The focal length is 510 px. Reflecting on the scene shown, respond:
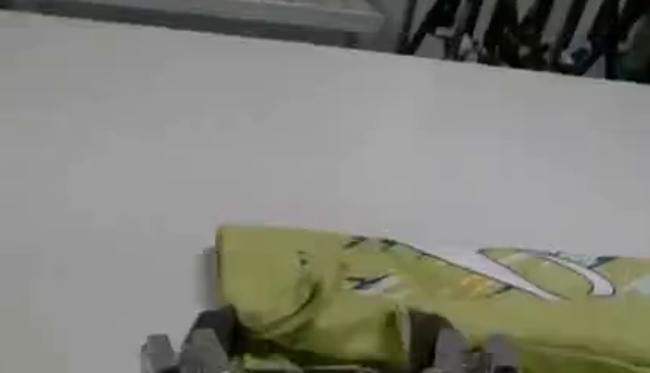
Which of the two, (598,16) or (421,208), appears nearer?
(421,208)

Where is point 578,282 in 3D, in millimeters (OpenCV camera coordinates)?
(138, 53, 287)

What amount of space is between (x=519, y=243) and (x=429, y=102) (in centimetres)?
21.8

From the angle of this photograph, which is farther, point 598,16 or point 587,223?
point 598,16

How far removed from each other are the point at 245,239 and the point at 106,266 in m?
0.071

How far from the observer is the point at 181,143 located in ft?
1.197

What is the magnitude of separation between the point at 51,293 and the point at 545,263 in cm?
26.1

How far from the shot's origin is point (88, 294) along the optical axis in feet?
0.751

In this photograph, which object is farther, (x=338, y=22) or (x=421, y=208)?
(x=338, y=22)

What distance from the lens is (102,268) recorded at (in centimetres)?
24.5

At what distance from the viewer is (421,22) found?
142.3cm

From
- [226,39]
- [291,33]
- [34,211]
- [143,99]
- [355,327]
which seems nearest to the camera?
[355,327]

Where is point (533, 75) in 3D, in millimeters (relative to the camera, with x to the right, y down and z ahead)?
(251, -135, 640)

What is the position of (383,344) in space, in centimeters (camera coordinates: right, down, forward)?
(2.5, 6.8, 22.1)

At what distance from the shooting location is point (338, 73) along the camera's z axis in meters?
0.540

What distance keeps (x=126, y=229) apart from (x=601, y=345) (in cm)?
24.6

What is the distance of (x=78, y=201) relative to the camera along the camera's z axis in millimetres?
287

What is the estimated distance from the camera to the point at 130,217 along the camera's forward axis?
0.283 m

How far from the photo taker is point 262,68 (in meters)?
0.513

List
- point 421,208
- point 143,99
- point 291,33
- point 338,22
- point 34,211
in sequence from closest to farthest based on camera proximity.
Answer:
point 34,211 → point 421,208 → point 143,99 → point 338,22 → point 291,33

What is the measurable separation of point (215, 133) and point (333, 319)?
209 mm

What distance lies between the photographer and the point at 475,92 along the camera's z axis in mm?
557

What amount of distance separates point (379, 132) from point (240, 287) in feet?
0.789
